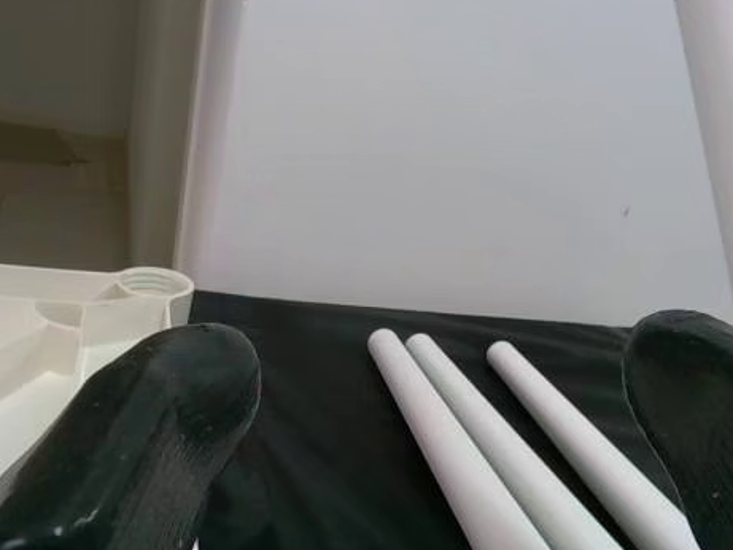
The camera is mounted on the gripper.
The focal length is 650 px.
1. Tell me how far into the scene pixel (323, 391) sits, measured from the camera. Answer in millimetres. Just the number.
412
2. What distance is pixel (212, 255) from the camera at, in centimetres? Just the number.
61.9
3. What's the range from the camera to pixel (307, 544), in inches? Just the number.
11.4
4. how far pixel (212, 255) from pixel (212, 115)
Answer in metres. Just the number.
0.129
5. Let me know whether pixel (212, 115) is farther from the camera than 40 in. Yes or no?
no
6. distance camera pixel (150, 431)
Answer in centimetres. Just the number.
6.6
